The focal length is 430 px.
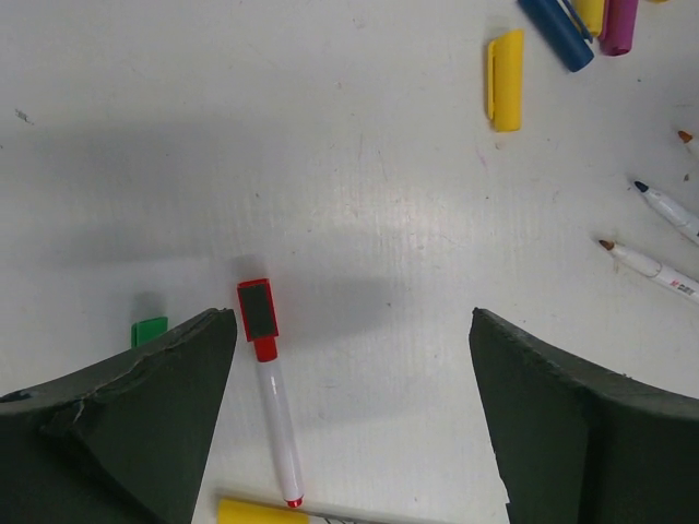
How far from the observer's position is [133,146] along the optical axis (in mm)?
166

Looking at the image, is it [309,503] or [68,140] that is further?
[309,503]

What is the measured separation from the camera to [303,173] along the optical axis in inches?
7.13

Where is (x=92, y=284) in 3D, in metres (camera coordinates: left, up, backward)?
(0.103, -0.007, -0.170)

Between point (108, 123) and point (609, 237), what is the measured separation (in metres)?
0.235

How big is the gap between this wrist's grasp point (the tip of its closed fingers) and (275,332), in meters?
0.042

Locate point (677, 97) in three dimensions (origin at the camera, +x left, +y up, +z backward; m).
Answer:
(-0.165, 0.085, -0.213)

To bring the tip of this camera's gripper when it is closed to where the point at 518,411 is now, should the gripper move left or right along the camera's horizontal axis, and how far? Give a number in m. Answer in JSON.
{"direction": "right", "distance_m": 0.041}

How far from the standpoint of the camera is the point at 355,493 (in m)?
0.205

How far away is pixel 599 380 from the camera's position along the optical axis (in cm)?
8.4

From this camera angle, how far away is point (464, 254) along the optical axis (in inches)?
7.91

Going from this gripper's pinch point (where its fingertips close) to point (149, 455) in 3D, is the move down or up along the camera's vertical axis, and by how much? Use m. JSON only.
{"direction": "down", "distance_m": 0.022}

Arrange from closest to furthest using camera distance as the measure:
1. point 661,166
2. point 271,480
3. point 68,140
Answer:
1. point 68,140
2. point 271,480
3. point 661,166

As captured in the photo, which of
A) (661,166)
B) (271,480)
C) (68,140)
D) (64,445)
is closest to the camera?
(64,445)

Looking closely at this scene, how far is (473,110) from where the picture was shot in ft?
0.633

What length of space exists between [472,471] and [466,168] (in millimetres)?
151

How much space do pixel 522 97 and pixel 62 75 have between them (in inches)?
7.53

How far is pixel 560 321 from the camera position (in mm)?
216

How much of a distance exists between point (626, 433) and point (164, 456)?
91 millimetres

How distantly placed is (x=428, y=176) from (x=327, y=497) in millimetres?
158

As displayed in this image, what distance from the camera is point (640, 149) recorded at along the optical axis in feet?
0.698

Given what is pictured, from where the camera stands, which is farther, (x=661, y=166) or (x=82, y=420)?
(x=661, y=166)

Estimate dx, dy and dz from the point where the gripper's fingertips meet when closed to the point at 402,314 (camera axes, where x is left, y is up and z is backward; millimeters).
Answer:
(-24, -4, -49)

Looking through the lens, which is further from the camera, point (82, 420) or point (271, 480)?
point (271, 480)

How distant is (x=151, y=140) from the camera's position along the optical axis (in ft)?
0.549

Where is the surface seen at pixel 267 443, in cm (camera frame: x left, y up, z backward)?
(3.8, -8.0, -19.3)

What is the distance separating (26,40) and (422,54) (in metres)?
0.152
